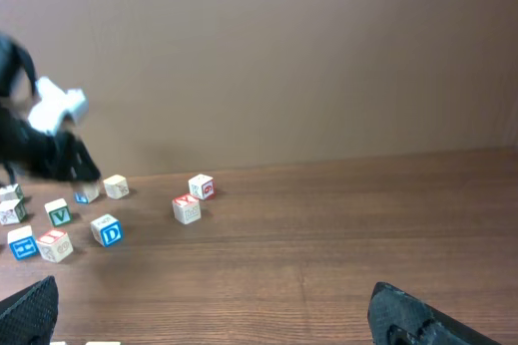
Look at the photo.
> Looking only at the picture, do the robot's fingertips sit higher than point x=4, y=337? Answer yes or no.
yes
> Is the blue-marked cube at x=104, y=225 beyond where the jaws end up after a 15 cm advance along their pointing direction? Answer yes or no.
yes
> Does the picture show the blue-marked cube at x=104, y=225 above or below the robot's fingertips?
above
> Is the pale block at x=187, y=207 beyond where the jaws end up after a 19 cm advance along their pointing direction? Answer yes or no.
yes
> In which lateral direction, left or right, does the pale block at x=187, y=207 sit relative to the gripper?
left
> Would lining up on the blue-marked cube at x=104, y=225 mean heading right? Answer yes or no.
no
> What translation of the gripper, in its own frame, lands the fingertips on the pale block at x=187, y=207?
4.0 cm left; 16.0 cm down; 33.3 cm forward
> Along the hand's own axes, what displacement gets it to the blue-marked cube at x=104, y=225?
15.0 cm left; 16.9 cm down; 29.8 cm forward
